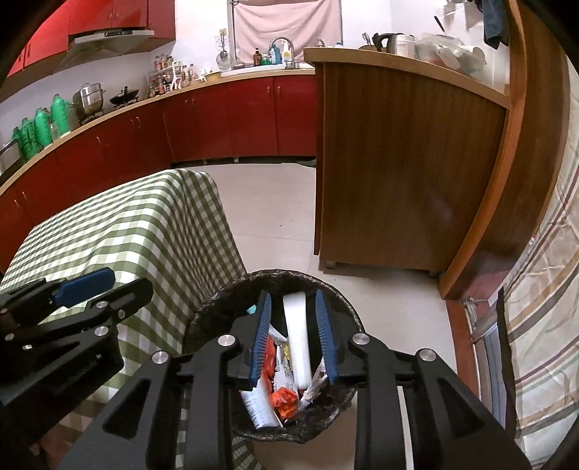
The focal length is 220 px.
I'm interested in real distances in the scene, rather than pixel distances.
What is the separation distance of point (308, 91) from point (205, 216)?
1.345 metres

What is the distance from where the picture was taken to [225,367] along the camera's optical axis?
0.217ft

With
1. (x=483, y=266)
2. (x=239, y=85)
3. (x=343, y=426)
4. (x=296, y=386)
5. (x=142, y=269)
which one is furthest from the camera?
(x=239, y=85)

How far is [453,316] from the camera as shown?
672mm

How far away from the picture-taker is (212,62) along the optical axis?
1528 millimetres

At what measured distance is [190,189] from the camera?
1.320 ft

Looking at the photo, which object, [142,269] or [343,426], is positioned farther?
[343,426]

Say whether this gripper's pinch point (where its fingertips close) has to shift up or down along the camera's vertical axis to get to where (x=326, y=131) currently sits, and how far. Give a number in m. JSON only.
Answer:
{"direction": "up", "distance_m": 0.324}

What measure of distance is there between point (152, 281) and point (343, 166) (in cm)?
53.5

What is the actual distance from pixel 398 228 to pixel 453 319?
17.53 inches

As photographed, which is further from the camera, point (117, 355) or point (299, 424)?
point (299, 424)

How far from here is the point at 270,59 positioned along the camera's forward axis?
1539 millimetres

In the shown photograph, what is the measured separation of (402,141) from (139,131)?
71.05 inches

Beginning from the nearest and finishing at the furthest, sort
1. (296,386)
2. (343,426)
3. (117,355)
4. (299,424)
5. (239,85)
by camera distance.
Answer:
(117,355), (299,424), (296,386), (343,426), (239,85)

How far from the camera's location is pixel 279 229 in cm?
111.2

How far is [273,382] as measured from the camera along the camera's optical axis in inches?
9.55

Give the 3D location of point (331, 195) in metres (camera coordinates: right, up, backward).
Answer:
(0.114, 0.145, -0.646)

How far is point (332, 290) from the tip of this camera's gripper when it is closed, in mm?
159

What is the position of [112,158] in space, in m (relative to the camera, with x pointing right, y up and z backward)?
(-1.267, 0.595, -1.081)

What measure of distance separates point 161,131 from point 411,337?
224.5 centimetres

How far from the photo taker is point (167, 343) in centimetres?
19.0

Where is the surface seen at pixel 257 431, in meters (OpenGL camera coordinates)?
(-0.036, -0.189, -0.163)

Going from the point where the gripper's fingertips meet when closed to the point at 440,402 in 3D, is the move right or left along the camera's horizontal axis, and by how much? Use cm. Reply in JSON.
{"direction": "right", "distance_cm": 4.4}

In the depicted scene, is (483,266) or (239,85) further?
(239,85)

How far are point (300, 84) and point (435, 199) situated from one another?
1.255 metres

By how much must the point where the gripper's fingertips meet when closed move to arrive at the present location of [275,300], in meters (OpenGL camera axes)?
(-0.026, -0.047, -0.191)

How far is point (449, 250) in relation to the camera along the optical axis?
0.680 meters
